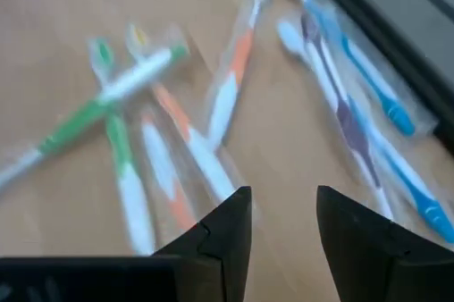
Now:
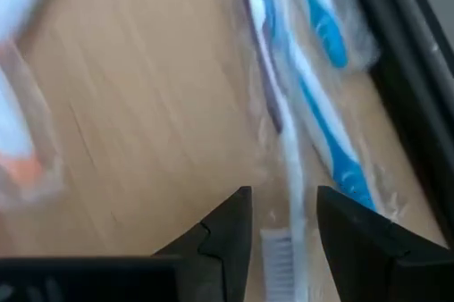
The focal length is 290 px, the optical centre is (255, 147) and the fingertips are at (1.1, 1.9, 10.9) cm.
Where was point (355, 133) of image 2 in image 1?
[428, 178]
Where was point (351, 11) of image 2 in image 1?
[410, 97]
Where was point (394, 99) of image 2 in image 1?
out of view
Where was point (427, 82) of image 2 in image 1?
out of view
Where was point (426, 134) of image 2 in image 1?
out of view
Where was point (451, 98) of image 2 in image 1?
out of view
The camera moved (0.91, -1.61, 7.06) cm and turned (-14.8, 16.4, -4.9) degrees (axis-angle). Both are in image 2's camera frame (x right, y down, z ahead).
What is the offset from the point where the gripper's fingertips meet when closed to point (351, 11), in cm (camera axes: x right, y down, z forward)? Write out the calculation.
Match in image 1: (410, 97)
Lens distortion: small, but the point shifts too little to triangulate reliably
Depth: about 12.3 cm
Right of the camera = (x - centre x) * depth / focal length = (351 - 255) * 12.3 / 290 = 4.1 cm
Down from the camera = (y - centre y) * depth / focal length = (11 - 147) * 12.3 / 290 = -5.8 cm
Offset = (right, down, depth) - fingertips = (4.1, -5.8, 12.3) - (1.1, 1.9, 10.9) = (3.0, -7.7, 1.4) cm
Would closing now pinch that exact spot? no
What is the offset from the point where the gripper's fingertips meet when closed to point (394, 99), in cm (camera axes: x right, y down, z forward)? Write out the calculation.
Match in image 1: out of view, so can't triangulate
Depth: about 12.6 cm
Right of the camera = (x - centre x) * depth / focal length = (394 - 255) * 12.6 / 290 = 6.0 cm
Down from the camera = (y - centre y) * depth / focal length = (99 - 147) * 12.6 / 290 = -2.1 cm
Offset = (right, down, depth) - fingertips = (6.0, -2.1, 12.6) - (1.1, 1.9, 10.9) = (4.9, -4.0, 1.7) cm
Would closing now pinch that exact spot? no
